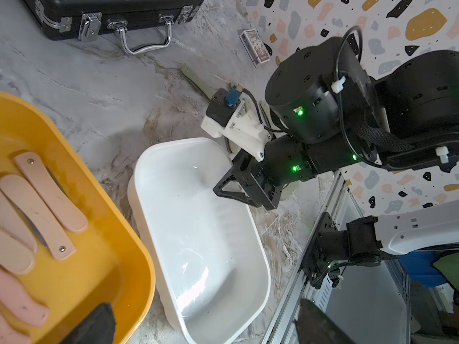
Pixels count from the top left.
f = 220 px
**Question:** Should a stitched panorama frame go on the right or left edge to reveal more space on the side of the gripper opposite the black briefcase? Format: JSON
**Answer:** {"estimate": "right"}

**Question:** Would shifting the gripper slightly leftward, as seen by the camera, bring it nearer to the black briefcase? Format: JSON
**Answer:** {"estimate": "yes"}

